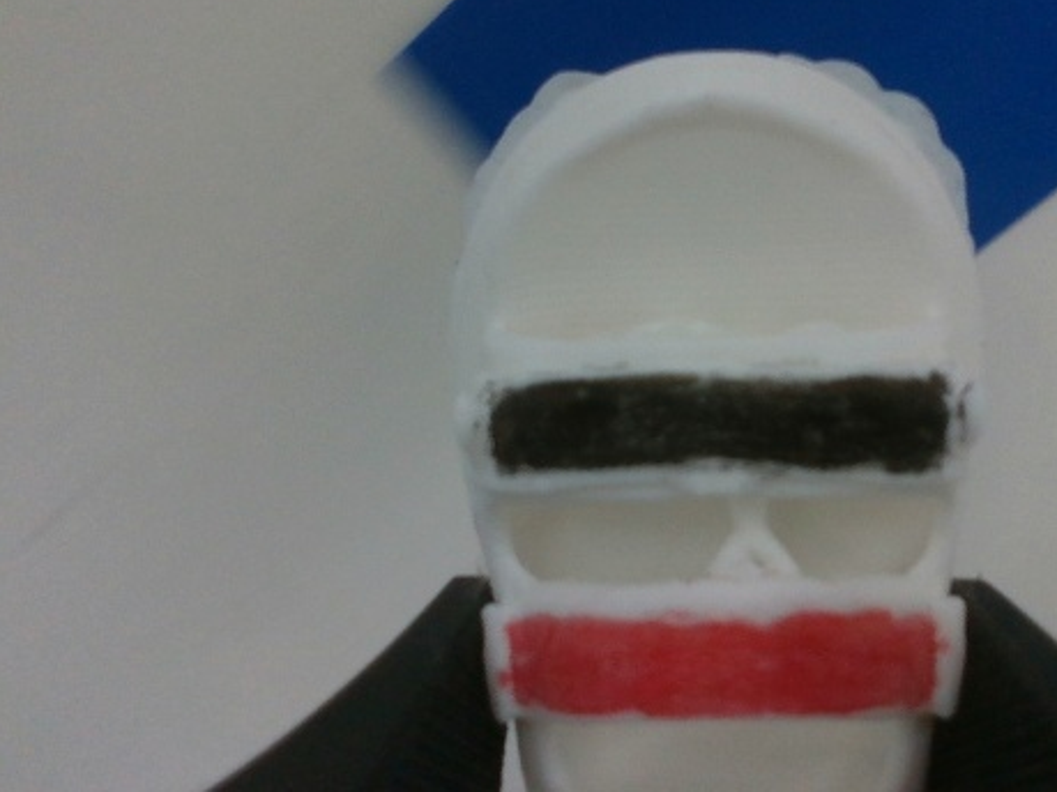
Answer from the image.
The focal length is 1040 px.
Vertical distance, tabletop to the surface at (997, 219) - 0 centimeters
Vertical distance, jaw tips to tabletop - 9 centimeters
